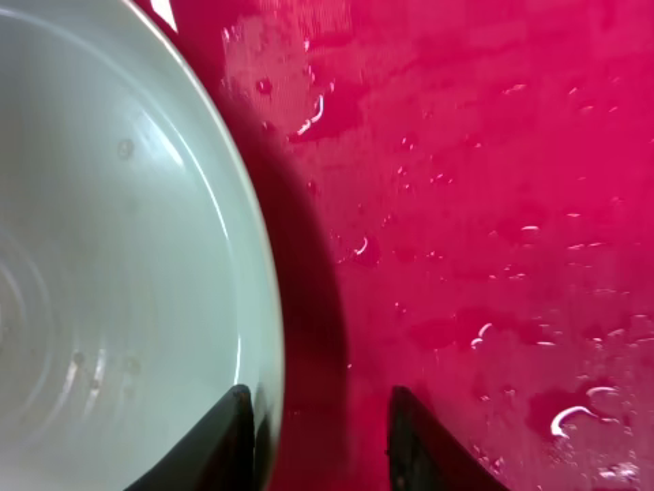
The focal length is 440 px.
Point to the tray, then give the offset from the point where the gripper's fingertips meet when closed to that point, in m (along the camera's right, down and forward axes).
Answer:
(542,205), offset (0.049, -0.043, 0.001)

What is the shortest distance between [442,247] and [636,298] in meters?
0.04

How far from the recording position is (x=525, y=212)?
0.10 m

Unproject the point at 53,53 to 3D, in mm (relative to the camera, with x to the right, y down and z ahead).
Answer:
(-64, -45, 101)

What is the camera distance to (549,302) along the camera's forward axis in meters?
0.10

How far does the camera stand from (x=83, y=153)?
0.334ft

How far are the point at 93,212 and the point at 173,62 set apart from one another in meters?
0.04

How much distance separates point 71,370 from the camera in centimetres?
10.7

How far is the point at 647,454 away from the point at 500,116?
0.08m

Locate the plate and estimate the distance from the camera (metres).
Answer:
(67, 246), 0.104 metres

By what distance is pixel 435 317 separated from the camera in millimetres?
100

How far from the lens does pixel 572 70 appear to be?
9.5cm

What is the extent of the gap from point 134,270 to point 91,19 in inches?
2.30

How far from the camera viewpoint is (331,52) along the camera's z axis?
0.325 feet

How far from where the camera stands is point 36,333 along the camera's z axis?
107 millimetres

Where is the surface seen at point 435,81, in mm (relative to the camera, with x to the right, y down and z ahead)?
(24, -36, 97)
